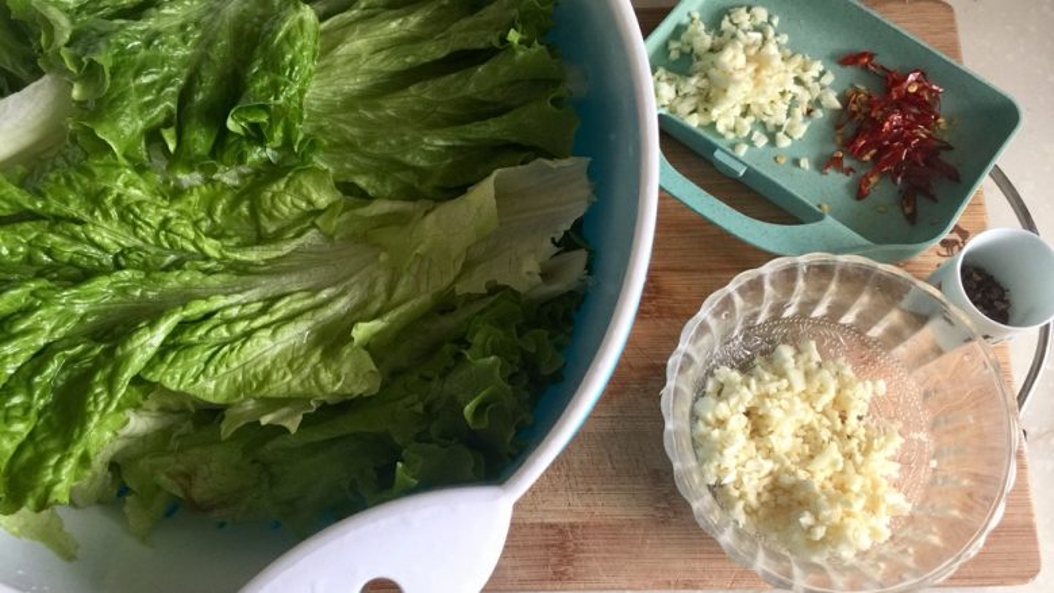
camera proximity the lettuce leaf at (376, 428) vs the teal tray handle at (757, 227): the lettuce leaf
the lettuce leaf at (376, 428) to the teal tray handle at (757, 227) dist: 19.6 centimeters
